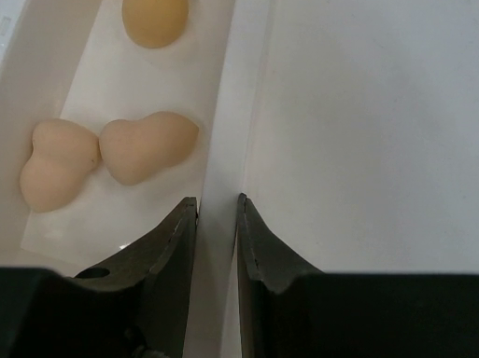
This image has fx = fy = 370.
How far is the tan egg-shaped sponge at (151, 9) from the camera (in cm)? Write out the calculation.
Actual size ≈ 4.0 cm
Edges: (122, 9), (188, 9)
Apparent size = 188 − 122 = 66 px
Distance from the camera = focal length × actual size ÷ apparent size = 370 × 4.0 ÷ 66 = 22.4 cm
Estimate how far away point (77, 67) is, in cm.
23.3
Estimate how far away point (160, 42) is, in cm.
23.0
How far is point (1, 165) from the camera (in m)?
0.189
